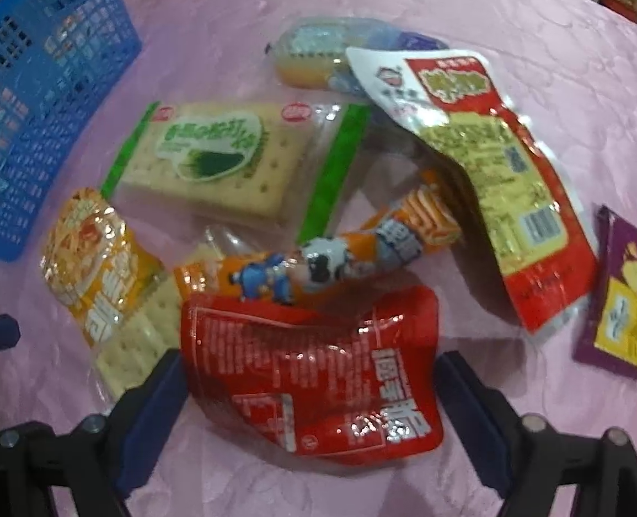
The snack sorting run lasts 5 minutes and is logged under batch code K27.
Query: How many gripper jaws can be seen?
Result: Two gripper jaws.
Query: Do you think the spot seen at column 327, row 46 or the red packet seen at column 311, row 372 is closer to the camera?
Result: red packet
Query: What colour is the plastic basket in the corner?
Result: The plastic basket is blue.
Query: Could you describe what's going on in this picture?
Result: A robot gripper is reaching over an assortment of packaged snacks scattered on a pinkish, wrinkled surface. The packets include crackers and several brightly printed wrappers, and part of a plastic basket shows at the upper left.
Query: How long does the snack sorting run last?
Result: The snack sorting run lasts 5 minutes.
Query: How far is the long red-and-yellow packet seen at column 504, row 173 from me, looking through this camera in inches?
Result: 4.5
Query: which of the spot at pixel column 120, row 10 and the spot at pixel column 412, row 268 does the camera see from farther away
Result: spot at pixel column 120, row 10
